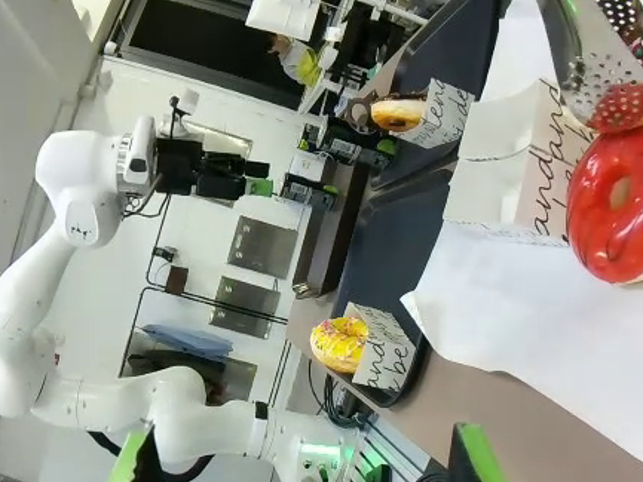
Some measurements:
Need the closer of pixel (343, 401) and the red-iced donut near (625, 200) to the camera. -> the red-iced donut near (625, 200)
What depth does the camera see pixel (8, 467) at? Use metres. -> 3.84 metres
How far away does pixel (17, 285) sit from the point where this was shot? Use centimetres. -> 74 centimetres
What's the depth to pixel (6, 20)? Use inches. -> 112 inches
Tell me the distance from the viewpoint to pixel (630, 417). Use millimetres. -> 232 millimetres
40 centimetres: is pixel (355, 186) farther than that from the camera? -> yep
